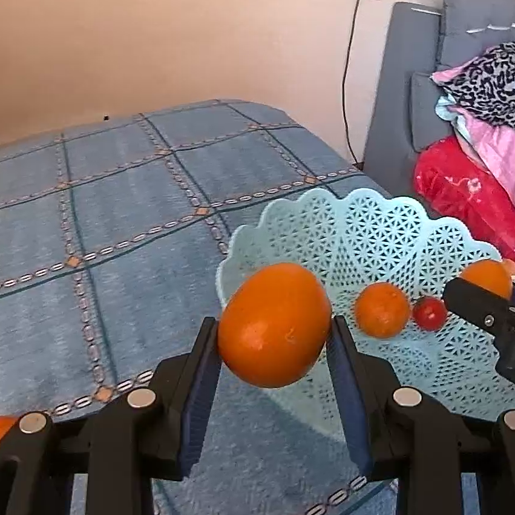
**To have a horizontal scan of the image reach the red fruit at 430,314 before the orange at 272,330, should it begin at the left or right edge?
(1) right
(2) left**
(1) right

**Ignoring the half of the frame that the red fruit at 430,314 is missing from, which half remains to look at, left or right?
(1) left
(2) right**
(2) right

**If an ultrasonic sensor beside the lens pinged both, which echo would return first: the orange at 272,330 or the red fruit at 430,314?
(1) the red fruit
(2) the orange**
(2) the orange

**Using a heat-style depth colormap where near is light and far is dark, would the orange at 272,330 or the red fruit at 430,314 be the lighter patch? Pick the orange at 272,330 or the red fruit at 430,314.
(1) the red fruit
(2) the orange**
(2) the orange

